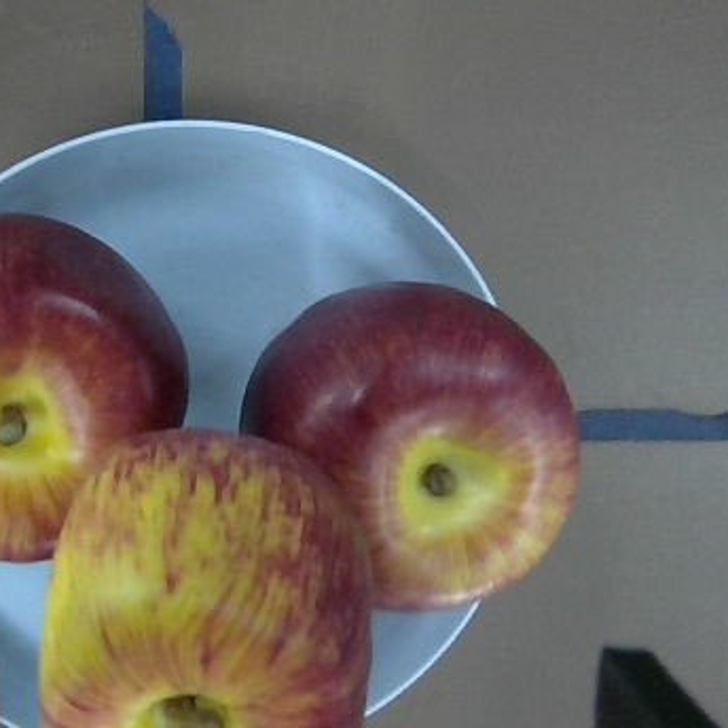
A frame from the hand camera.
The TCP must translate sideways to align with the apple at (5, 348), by 5.6 cm left.
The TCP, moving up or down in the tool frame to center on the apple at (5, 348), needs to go 5.0 cm up.
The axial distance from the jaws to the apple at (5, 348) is 4.4 cm.
